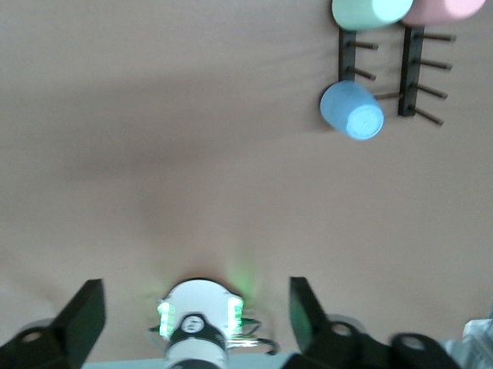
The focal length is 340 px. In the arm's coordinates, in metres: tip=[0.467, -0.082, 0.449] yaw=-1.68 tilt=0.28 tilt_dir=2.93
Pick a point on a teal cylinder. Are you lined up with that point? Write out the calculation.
Teal cylinder: at (369, 2)
Spot straight below the gripper: (217, 97)
Gap right in the picture ≈ 0.198 m
Gap up in the picture ≈ 0.143 m
Picture right, in the arm's axes = (cos(yaw), sin(yaw)) = (cos(-1.68), sin(-1.68)) = (-0.109, -0.994)
Picture up, in the arm's axes = (-sin(yaw), cos(yaw)) = (0.994, -0.109)
Move = gap right × picture right + gap up × picture up = 0.198 × (-0.109, -0.994) + 0.143 × (0.994, -0.109) = (0.121, -0.212) m
New position = tip + move = (0.467, -0.082) + (0.121, -0.212) = (0.588, -0.294) m
Length of the move = √(0.121² + (-0.212)²) = 0.244 m
Lined up (within 0.02 m)? 0.244 ≥ 0.02, so no
